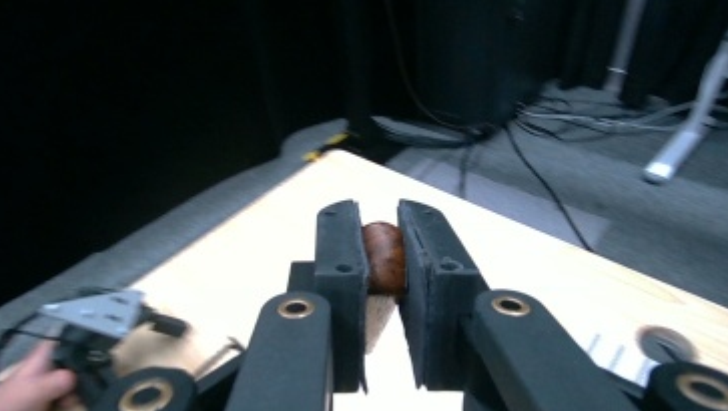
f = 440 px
Prompt: What's the camera depth reading for the handle at pixel [382, 255]? Give it in mm.
Response: 95mm.

Prompt: what's the real distance pixel [227, 331] to the handle at pixel [382, 255]
Give it in mm.
Response: 469mm.

Prompt: how far away is pixel [247, 243] from pixel [592, 153]
Give it in mm.
Response: 1579mm.

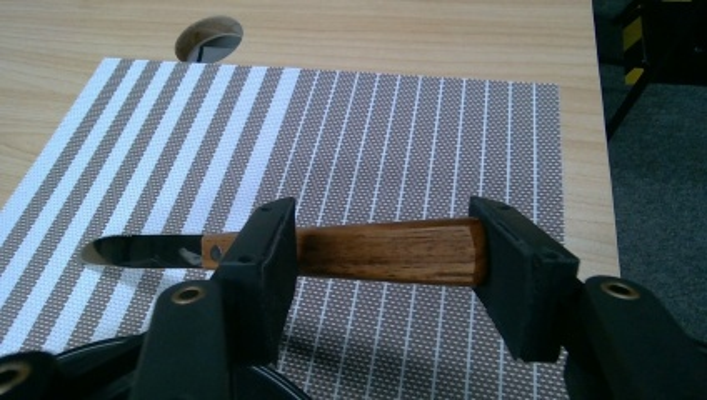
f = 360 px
Prompt: What's the camera depth reading for the wood-handled knife at pixel [367, 250]? Give it in mm.
Response: 95mm.

Prompt: what's the real distance the wood-handled knife at pixel [367, 250] to the striped placemat at pixel [401, 132]
Give it in mm.
Response: 120mm.

Prompt: how far away is pixel [541, 204] from pixel [25, 315]
Give it in mm.
Response: 260mm.

